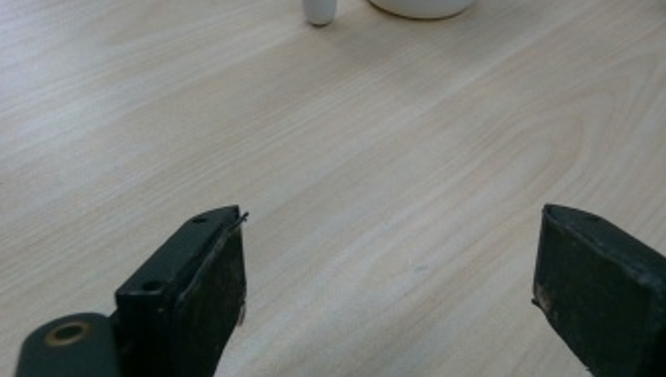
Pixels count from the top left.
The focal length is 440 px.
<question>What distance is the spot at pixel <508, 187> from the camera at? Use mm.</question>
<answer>167 millimeters</answer>
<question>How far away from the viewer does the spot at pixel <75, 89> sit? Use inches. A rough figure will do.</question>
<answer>8 inches</answer>
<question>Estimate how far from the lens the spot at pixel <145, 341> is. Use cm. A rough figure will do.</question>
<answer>7 centimeters</answer>
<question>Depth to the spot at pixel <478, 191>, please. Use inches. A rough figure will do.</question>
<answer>7 inches</answer>
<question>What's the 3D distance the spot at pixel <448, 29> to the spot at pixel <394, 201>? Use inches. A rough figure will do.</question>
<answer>5 inches</answer>
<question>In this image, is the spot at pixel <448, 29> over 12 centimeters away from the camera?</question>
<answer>yep</answer>
